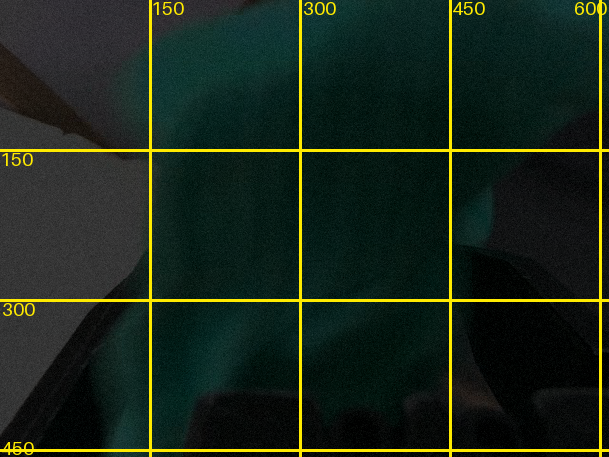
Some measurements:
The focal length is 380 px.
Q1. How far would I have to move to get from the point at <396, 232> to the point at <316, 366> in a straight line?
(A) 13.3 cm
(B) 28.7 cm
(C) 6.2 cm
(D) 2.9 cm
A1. D

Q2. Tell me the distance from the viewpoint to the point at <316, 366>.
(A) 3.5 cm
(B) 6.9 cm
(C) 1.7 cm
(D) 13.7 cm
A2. B

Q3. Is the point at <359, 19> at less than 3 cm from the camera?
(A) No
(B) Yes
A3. A

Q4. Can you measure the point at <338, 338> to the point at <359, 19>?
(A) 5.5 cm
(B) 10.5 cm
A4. A

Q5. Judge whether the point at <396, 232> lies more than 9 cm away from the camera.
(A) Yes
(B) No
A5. B

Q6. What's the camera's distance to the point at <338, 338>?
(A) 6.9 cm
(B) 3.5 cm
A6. A

